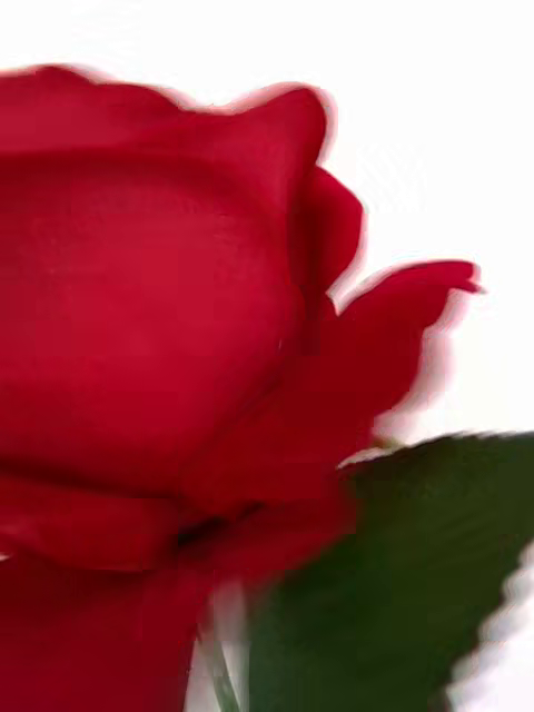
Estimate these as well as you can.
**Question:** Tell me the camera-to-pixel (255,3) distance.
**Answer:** 92 mm

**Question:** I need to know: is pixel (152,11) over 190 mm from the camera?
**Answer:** No

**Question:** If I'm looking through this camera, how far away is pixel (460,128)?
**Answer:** 99 mm

